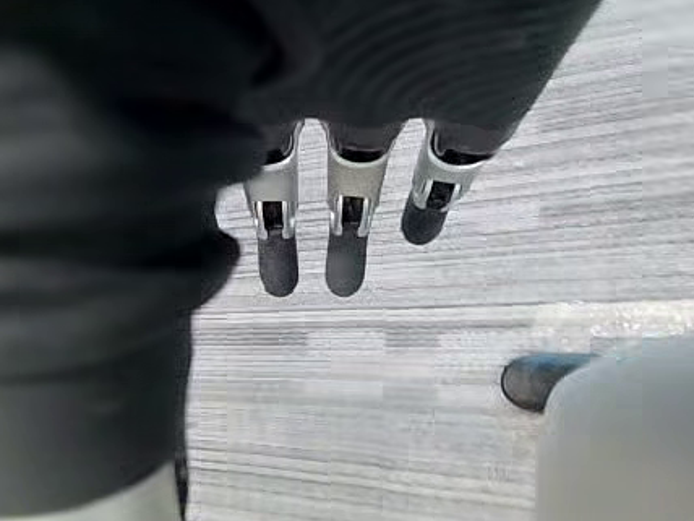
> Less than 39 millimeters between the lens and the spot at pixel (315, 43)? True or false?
False
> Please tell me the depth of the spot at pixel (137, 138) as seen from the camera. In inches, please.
The camera is 1.8 inches from the spot at pixel (137, 138).
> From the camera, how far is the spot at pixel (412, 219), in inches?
Estimated at 6.5 inches.
